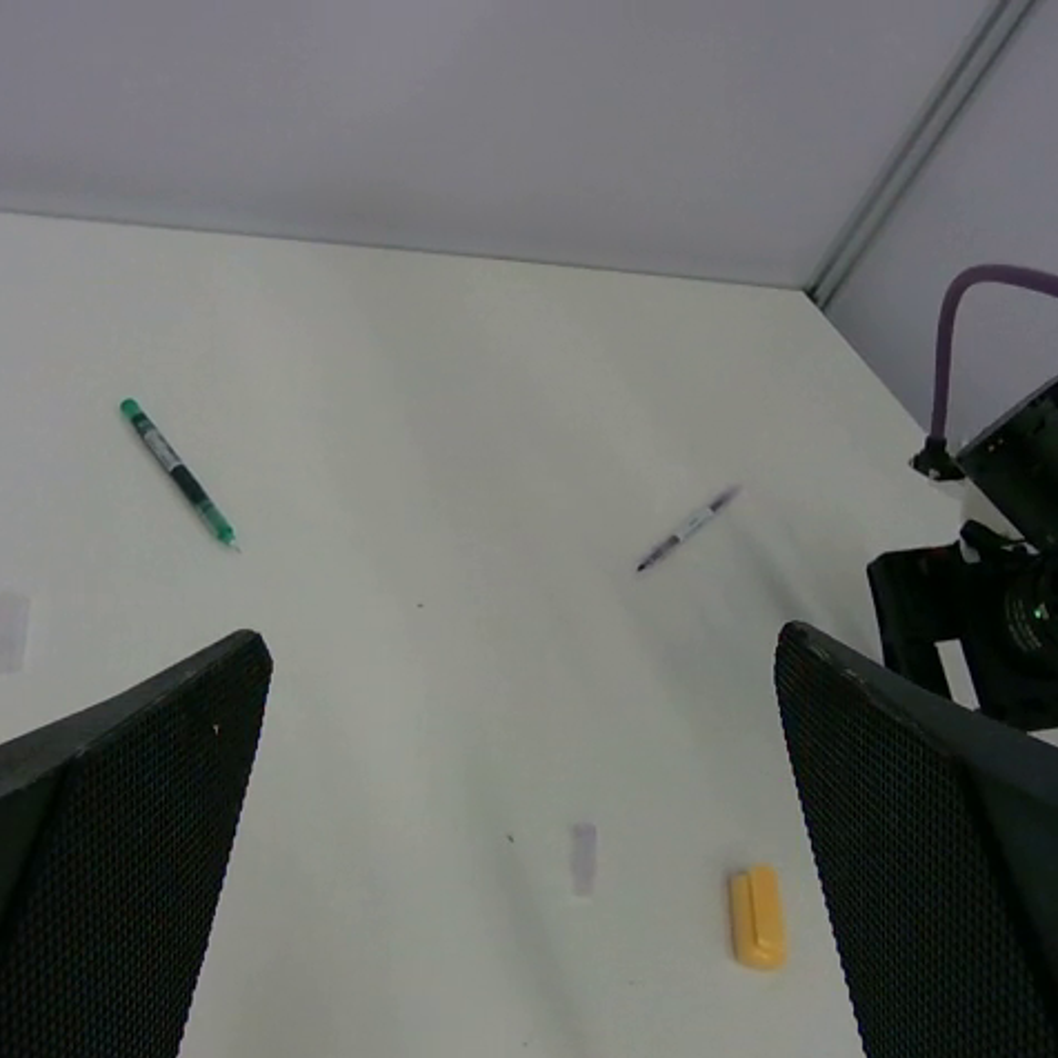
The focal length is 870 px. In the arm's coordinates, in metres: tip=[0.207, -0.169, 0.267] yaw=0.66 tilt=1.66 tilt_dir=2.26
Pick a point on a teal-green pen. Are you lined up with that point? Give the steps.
Teal-green pen: at (172, 465)
Going straight down, the gripper lands at: (283, 1050)
Error right in the image ≈ -0.115 m
Error up in the image ≈ 0.276 m
Image right, in the arm's axes = (cos(yaw), sin(yaw)) = (cos(0.66), sin(0.66)) = (0.790, 0.613)
Image up, in the arm's axes = (-sin(yaw), cos(yaw)) = (-0.613, 0.790)
Move = error right * image right + error up * image up = -0.115 * (0.790, 0.613) + 0.276 * (-0.613, 0.790) = (-0.260, 0.148) m
Target = tip + move = (0.207, -0.169) + (-0.260, 0.148) = (-0.053, -0.021) m
Distance to move = sqrt((-0.260)^2 + 0.148^2) = 0.299 m
Lined up (within 0.02 m)? 0.299 >= 0.02, so no
